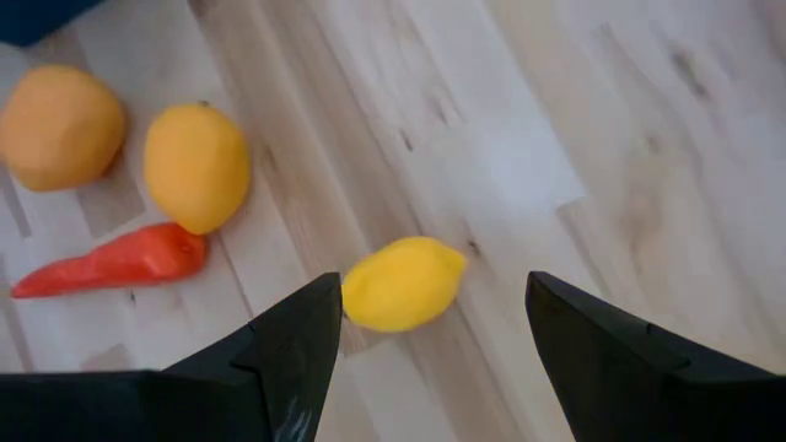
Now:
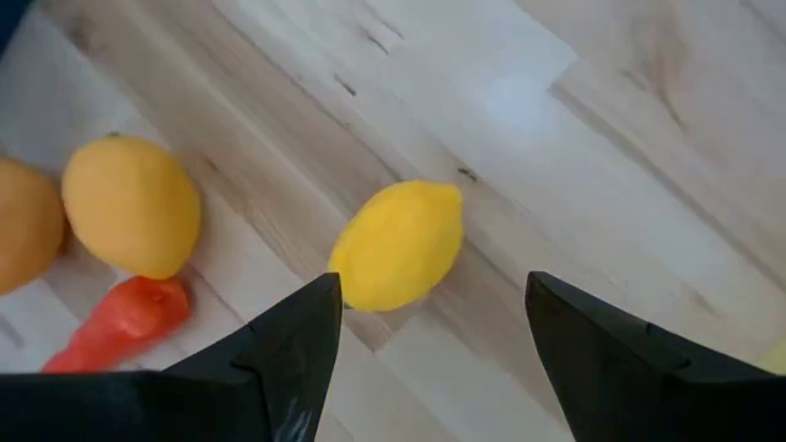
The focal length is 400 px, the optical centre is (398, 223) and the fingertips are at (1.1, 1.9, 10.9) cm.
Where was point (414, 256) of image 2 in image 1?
[416, 299]
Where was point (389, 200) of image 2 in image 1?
[409, 247]
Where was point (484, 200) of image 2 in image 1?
[479, 272]
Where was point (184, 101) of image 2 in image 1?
[268, 97]
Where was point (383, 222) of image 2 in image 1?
[400, 263]
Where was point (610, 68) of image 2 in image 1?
[608, 214]
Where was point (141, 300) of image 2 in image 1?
[172, 245]
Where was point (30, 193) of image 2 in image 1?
[108, 118]
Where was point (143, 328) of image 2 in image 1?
[163, 268]
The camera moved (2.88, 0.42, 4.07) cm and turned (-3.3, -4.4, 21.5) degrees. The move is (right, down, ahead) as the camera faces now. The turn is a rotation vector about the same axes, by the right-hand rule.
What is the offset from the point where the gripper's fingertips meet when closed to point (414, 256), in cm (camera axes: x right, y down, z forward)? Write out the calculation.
In image 1: (416, 299)
Lens distortion: small
With the camera's turn undone = (416, 299) rotated by (3.3, 4.4, -21.5) degrees = (468, 259)
Parallax in x = 468 - 414 = 54 px
Pixels from centre = 468 - 398 = 70 px
Depth = (focal length · move right - pixels from centre · move ahead) / parallax = (400 · 2.88 - 70 · 4.07) / 54 = (1152 - 284.9) / 54 = 867.1 / 54 = 16.1 cm
Right of the camera = (x - centre x) · depth / focal length = (414 - 398) · 16.1 / 400 = 0.6 cm
Down from the camera = (y - centre y) · depth / focal length = (256 - 223) · 16.1 / 400 = 1.3 cm
From the fingertips = (right, down, depth) - fingertips = (0.6, 1.3, 16.1) - (1.1, 1.9, 10.9) = (-0.5, -0.6, 5.2) cm
Between the fingers? no
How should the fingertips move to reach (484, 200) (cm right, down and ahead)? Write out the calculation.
In image 1: (479, 272)
Lens distortion: small
With the camera's turn undone = (479, 272) rotated by (3.3, 4.4, -21.5) degrees = (519, 211)
Parallax in x = 519 - 484 = 35 px
Pixels from centre = 519 - 398 = 121 px
Depth = (focal length · move right - pixels from centre · move ahead) / parallax = (400 · 2.88 - 121 · 4.07) / 35 = (1152 - 492.47) / 35 = 659.53 / 35 = 18.8 cm
Right of the camera = (x - centre x) · depth / focal length = (484 - 398) · 18.8 / 400 = 4.0 cm
Down from the camera = (y - centre y) · depth / focal length = (200 - 223) · 18.8 / 400 = -1.1 cm
From the fingertips = (right, down, depth) - fingertips = (4.0, -1.1, 18.8) - (1.1, 1.9, 10.9) = (2.9, -3.0, 7.9) cm
Between the fingers? no
